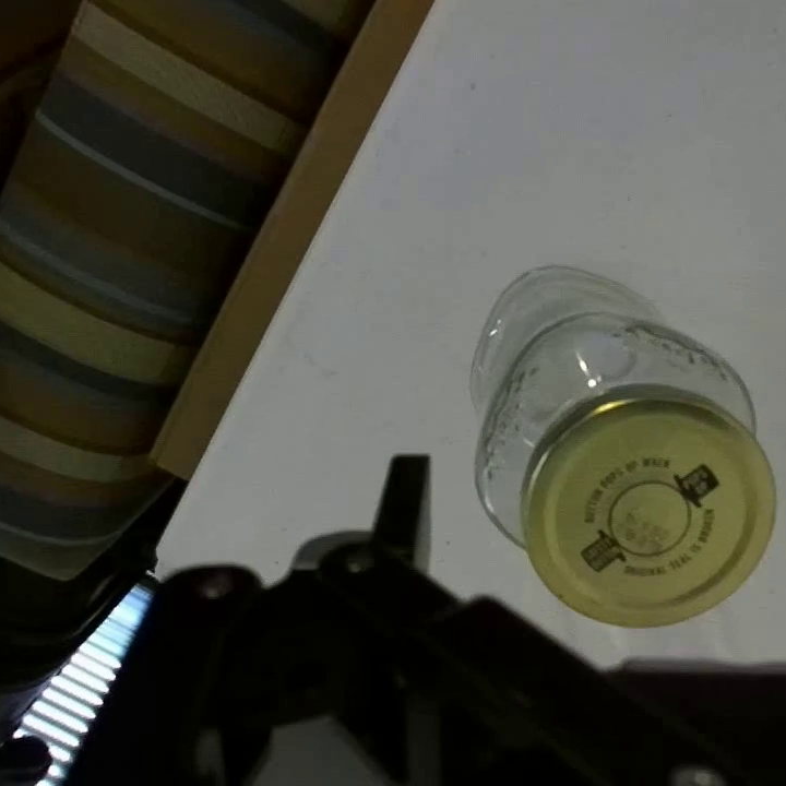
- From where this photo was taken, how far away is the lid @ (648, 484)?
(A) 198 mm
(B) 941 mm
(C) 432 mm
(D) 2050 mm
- A
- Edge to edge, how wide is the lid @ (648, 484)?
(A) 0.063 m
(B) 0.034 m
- A
